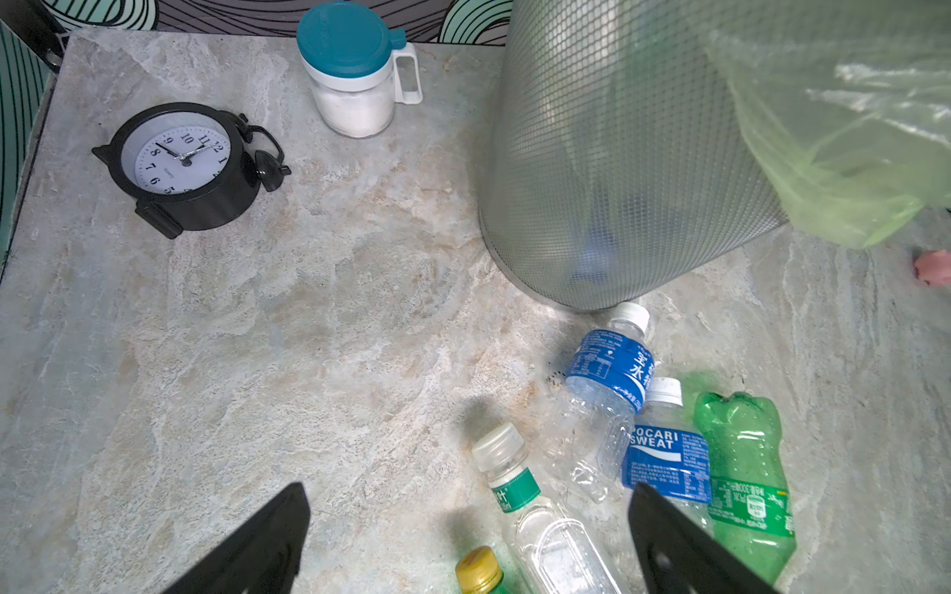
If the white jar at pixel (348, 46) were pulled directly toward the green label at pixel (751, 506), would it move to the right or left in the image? right
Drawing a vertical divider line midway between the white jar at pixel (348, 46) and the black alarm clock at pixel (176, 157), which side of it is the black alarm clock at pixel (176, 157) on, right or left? left
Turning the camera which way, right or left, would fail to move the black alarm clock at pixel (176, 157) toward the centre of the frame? right
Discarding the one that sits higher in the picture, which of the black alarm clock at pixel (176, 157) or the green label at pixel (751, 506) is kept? the green label
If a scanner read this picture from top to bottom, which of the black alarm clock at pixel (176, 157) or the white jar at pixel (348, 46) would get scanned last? the black alarm clock
